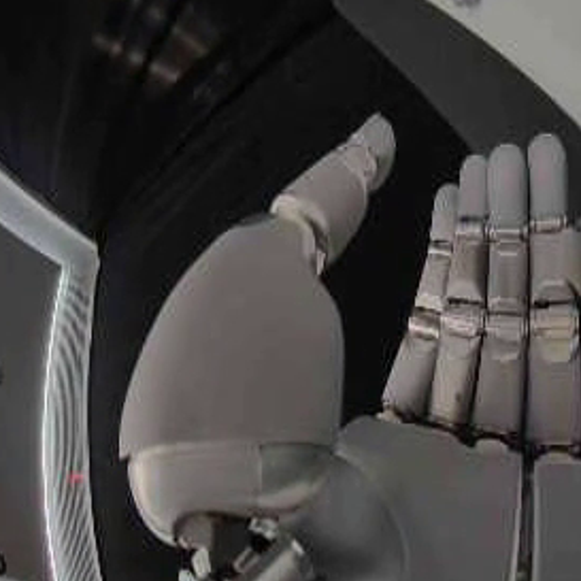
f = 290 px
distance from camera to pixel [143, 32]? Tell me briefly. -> 1047mm or so.
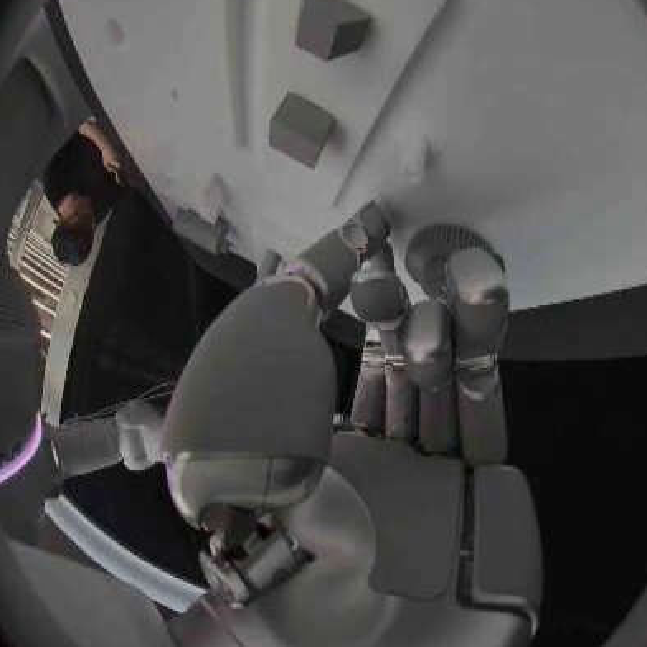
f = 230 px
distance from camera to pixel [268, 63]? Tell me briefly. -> 63mm or so.
